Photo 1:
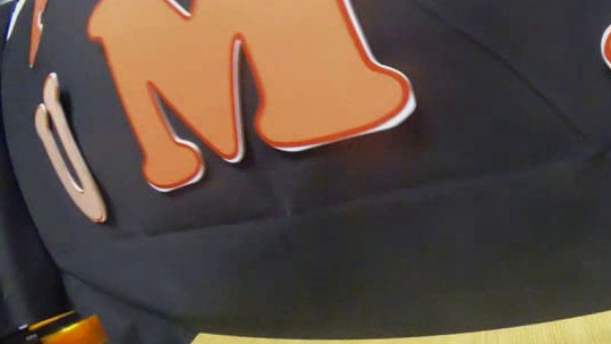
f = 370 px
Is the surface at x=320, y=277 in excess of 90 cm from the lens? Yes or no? No
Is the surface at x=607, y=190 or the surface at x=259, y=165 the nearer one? Going with the surface at x=607, y=190.
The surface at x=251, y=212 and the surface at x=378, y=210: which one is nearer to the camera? The surface at x=378, y=210 is the nearer one.
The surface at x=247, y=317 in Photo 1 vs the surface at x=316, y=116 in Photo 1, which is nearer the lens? The surface at x=316, y=116 in Photo 1 is nearer the lens.
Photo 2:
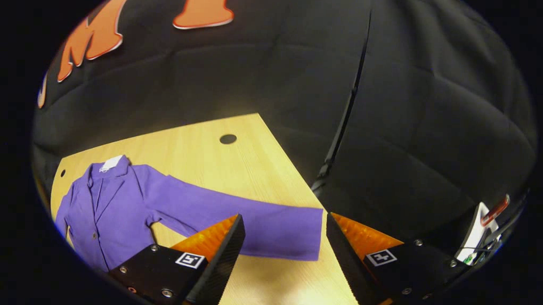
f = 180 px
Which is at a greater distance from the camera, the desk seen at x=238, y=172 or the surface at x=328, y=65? The surface at x=328, y=65, by depth.
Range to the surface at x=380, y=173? Close to 57.1 cm.
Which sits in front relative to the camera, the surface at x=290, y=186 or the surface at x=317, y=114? Closer: the surface at x=290, y=186
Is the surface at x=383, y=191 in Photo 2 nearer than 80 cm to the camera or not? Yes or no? Yes
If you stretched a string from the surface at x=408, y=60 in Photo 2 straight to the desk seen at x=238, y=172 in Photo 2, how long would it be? Estimated: 64.3 cm.
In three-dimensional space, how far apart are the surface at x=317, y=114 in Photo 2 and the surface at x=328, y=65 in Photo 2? 22.0 cm or so.
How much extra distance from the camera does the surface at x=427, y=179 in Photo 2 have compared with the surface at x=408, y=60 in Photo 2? About 7.8 cm.
